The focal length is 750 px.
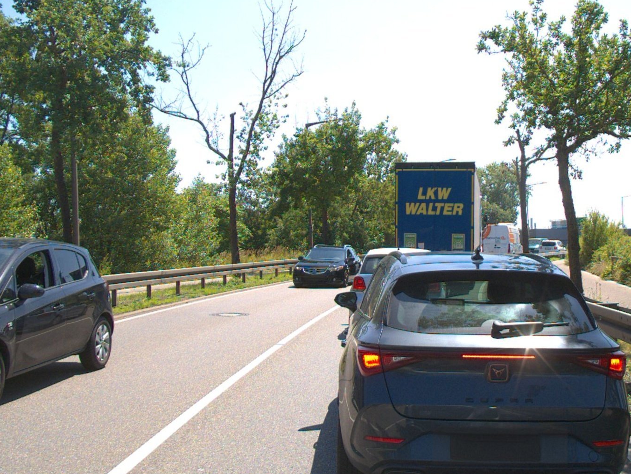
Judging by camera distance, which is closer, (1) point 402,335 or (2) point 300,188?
(1) point 402,335

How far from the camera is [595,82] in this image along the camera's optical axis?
14056 millimetres

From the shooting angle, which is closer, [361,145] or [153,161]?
[153,161]

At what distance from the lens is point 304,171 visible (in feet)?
126

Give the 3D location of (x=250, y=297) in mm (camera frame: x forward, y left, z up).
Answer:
(21296, 1801, -1605)

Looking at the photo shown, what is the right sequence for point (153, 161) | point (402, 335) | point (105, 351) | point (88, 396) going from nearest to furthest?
point (402, 335) < point (88, 396) < point (105, 351) < point (153, 161)

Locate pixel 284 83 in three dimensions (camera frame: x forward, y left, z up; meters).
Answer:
(27.90, 1.11, 5.37)

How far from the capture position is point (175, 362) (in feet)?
32.7

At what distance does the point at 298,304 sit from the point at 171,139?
14.6 m

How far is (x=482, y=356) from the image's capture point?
3875 millimetres

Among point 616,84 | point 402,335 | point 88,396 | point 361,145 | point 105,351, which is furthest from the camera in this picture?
point 361,145

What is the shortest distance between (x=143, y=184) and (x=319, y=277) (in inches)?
322

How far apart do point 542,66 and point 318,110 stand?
89.0 feet

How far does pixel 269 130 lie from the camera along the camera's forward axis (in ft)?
95.2

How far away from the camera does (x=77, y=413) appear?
6835 mm

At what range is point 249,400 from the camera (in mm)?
7600

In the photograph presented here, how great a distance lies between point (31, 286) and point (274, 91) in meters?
22.4

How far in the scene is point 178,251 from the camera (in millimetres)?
33109

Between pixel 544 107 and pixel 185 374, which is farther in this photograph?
pixel 544 107

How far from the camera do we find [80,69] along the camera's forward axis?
52.3 feet

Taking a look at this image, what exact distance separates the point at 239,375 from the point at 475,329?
5279mm

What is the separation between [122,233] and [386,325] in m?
26.3

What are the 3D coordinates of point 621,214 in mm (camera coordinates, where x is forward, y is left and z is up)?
(34969, -14576, 1030)
